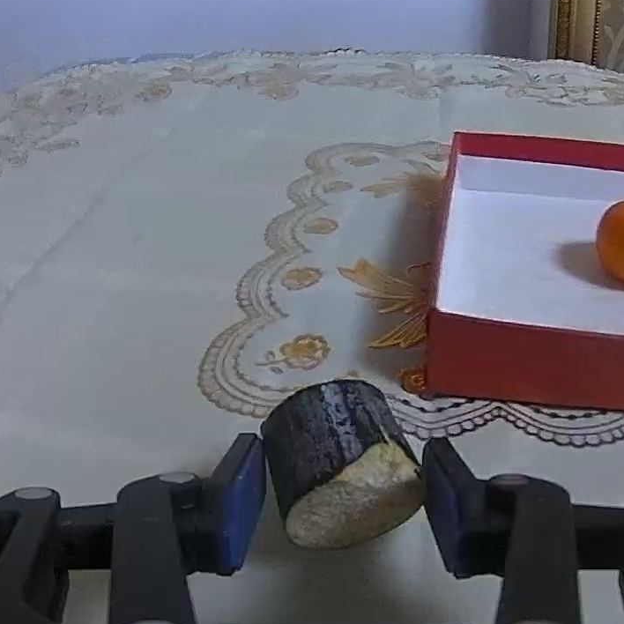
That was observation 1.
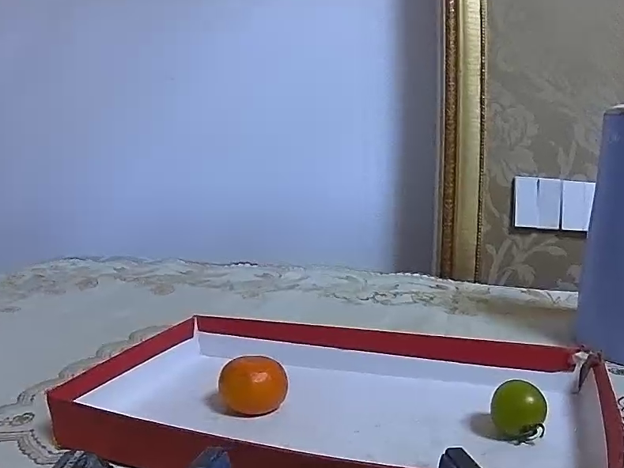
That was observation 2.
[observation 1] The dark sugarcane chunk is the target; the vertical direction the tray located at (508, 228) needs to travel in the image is down.
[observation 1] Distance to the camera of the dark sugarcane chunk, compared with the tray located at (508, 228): closer.
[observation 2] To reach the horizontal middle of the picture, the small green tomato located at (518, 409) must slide left.
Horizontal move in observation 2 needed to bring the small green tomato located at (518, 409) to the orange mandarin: left.
